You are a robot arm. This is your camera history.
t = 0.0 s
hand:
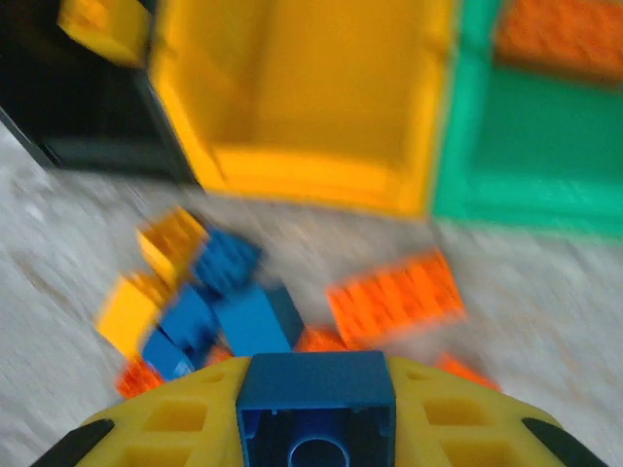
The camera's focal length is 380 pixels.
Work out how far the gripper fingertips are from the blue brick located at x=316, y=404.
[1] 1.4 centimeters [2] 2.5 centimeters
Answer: [2] 2.5 centimeters
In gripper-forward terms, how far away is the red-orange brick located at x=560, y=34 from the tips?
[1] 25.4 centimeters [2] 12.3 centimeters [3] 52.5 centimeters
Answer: [2] 12.3 centimeters
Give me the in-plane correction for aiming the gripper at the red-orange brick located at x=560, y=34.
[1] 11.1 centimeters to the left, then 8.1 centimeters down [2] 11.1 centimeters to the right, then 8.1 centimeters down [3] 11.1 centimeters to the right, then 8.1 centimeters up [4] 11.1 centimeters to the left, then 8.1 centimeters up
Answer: [3] 11.1 centimeters to the right, then 8.1 centimeters up
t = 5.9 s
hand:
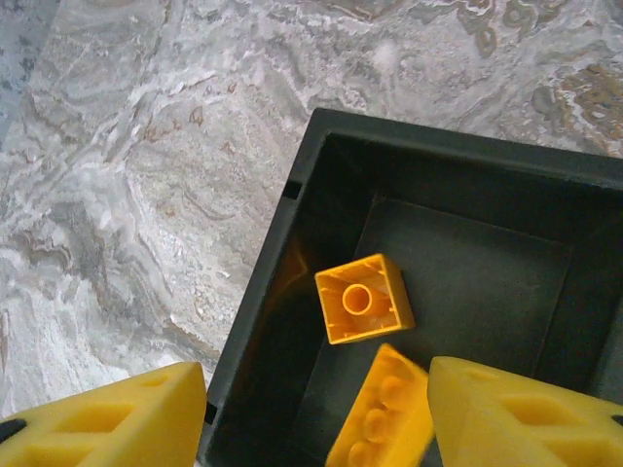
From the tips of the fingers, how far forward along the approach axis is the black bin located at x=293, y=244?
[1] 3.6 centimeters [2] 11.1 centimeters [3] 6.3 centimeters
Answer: [3] 6.3 centimeters
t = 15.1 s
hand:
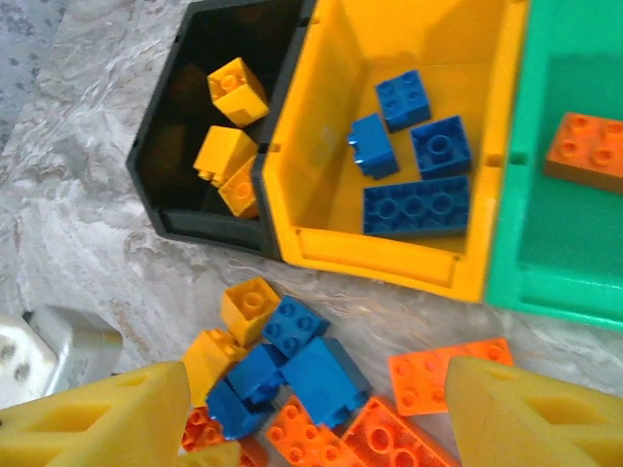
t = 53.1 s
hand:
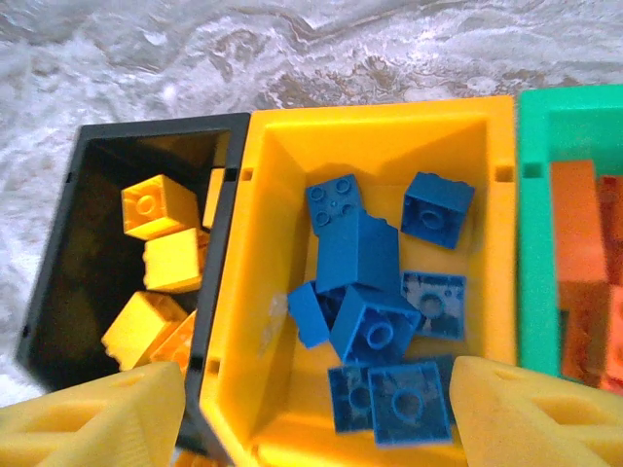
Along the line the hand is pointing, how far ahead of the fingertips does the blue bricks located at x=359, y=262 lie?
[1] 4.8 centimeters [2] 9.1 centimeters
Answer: [2] 9.1 centimeters
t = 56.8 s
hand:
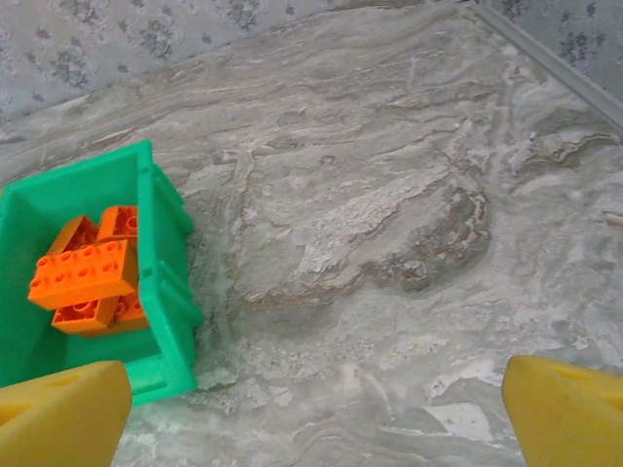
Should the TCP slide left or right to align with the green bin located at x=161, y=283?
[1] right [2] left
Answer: [2] left
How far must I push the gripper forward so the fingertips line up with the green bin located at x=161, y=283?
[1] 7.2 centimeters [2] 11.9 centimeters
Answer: [2] 11.9 centimeters
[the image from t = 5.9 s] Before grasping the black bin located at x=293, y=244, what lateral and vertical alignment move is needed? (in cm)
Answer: 0.8 centimeters to the left, then 0.5 centimeters up.
